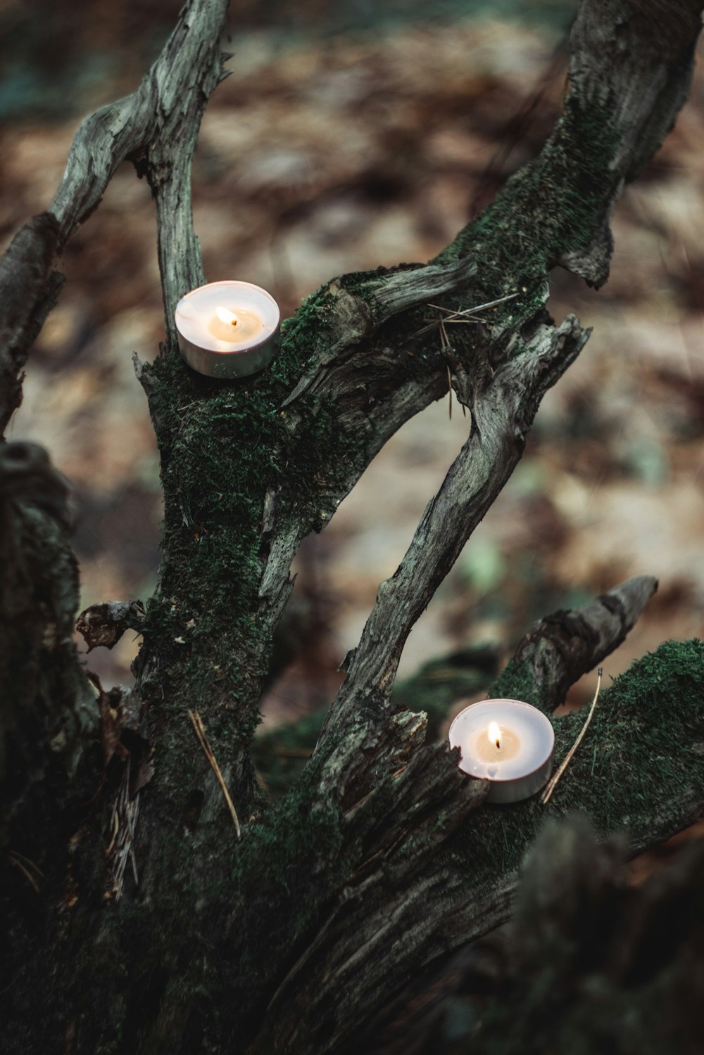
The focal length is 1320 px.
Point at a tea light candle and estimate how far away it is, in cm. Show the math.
Position in the image: (227, 328)
Opposite edges: (177, 329), (278, 327)
Apparent size = sqrt((278 - 177)^2 + (329 - 327)^2) = 101 px
Actual size: about 3.8 cm
Depth = focal length * actual size / apparent size = 1320 * 3.8 / 101 = 49.7 cm
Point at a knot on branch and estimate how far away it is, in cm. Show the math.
Position in the image: (110, 622)
Opposite edges: (79, 633), (143, 609)
Apparent size = sqrt((143 - 79)^2 + (633 - 609)^2) = 68 px
Actual size: about 2.4 cm
Depth = focal length * actual size / apparent size = 1320 * 2.4 / 68 = 46.6 cm
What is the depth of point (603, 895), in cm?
34.4
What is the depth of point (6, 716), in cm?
38.8
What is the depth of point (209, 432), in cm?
48.3
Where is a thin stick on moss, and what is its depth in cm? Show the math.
Position in the image: (573, 747)
Opposite edges: (543, 805), (602, 668)
Apparent size = sqrt((602 - 543)^2 + (805 - 668)^2) = 149 px
Actual size: about 5.4 cm
Depth = focal length * actual size / apparent size = 1320 * 5.4 / 149 = 47.8 cm
